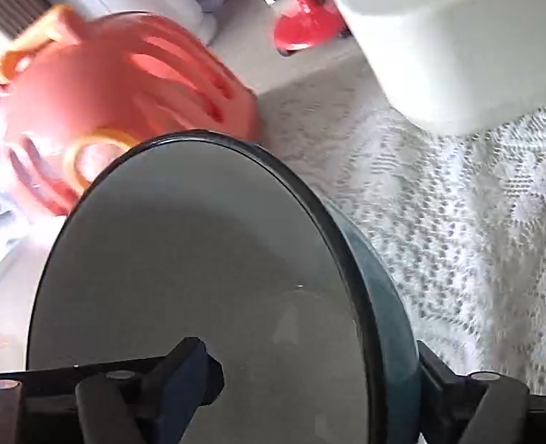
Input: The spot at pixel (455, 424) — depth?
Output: About 9.3 cm
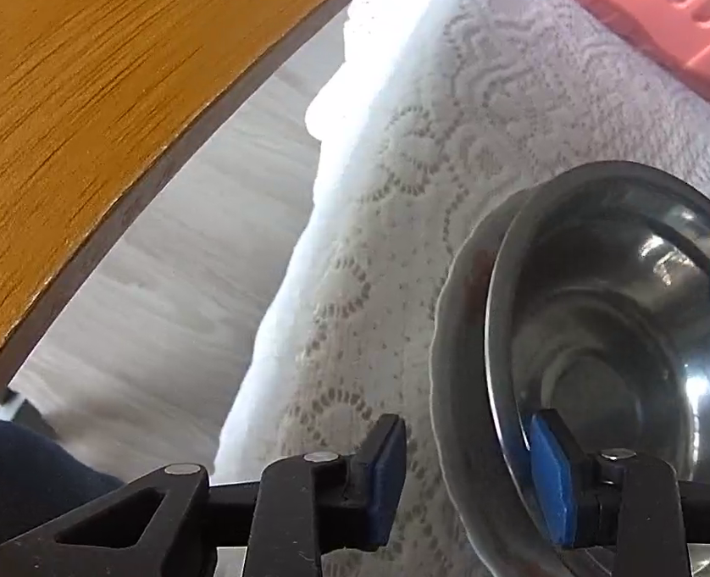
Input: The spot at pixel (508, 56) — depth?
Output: About 29.9 cm
